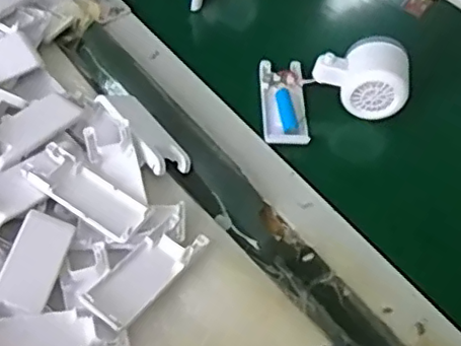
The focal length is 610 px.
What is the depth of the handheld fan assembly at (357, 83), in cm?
56.8
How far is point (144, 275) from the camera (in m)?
0.44
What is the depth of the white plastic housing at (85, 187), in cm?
48.5
